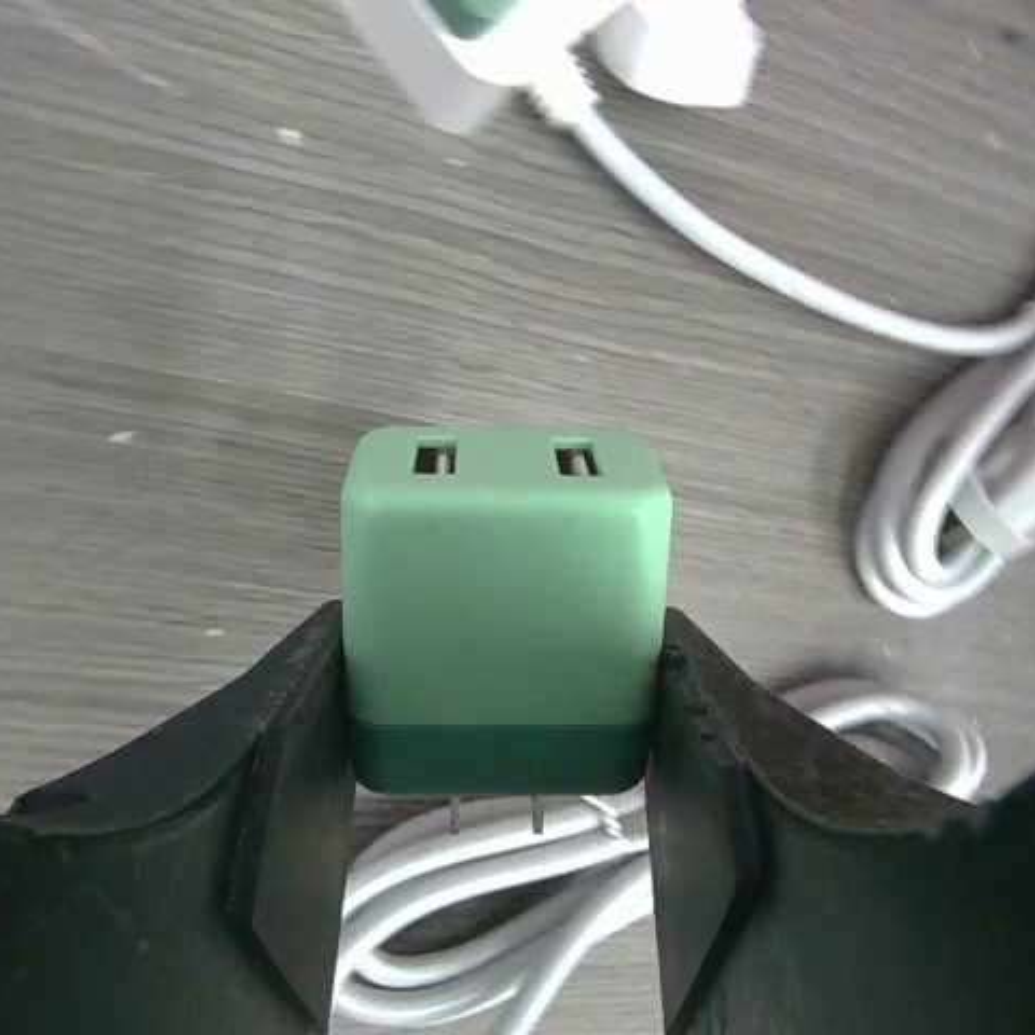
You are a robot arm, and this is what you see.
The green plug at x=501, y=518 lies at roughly 112 mm from the camera.
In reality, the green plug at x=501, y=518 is 40 mm wide.
